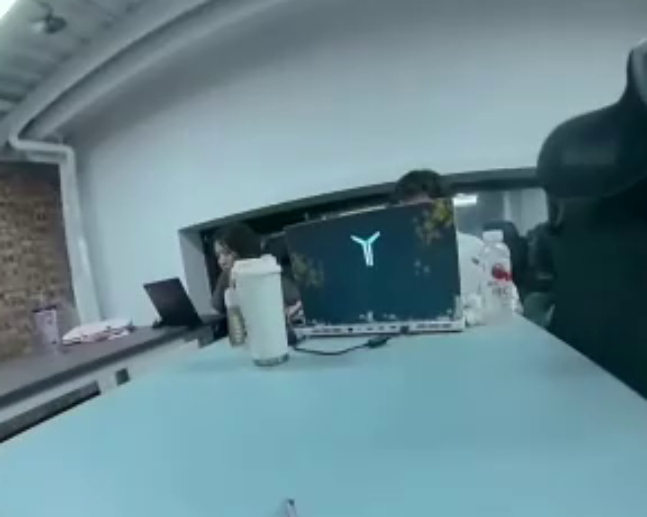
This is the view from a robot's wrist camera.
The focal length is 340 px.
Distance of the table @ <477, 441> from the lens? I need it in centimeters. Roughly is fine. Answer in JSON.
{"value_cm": 25}

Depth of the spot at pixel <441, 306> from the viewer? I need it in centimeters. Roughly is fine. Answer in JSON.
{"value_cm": 65}

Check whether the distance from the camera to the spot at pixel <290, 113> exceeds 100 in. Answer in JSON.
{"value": false}

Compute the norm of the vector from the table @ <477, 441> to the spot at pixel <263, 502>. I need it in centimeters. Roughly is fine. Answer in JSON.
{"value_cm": 19}

